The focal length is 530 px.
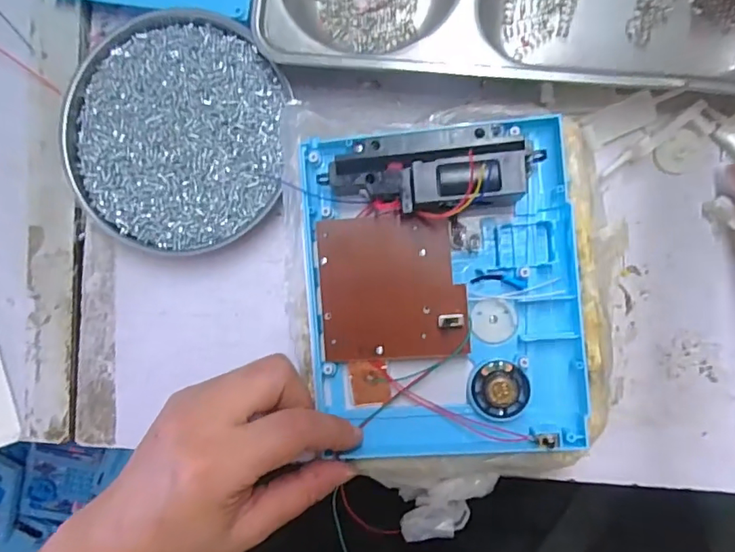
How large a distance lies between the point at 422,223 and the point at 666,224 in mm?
140

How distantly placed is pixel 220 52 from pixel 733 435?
35.5cm

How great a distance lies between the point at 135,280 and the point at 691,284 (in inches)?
12.77

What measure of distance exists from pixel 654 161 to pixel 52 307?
365 mm

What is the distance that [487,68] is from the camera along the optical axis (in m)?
0.272

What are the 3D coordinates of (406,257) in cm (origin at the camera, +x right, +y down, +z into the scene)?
(2.0, -0.9, 26.7)

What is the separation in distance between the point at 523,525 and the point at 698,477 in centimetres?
10.7

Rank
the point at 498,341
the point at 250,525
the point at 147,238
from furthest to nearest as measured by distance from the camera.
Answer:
the point at 147,238 → the point at 498,341 → the point at 250,525

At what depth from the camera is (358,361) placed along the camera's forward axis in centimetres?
27.4

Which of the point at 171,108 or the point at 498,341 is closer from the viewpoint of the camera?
the point at 498,341

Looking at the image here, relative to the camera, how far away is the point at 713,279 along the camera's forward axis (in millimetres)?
287

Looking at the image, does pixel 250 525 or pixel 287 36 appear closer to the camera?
pixel 250 525

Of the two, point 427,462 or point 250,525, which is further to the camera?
point 427,462

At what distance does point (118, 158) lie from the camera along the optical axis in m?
0.310

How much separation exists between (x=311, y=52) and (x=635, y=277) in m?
0.213

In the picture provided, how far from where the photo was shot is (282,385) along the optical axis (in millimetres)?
247

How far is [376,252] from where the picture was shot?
26.7 cm

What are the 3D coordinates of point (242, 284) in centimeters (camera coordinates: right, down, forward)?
(-7.6, 0.5, 31.8)

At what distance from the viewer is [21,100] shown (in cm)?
32.6

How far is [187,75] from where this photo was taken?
305mm

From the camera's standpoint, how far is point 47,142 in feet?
1.037

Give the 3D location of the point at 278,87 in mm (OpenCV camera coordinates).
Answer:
(-50, -105, 295)

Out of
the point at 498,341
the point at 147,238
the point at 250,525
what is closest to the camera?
the point at 250,525
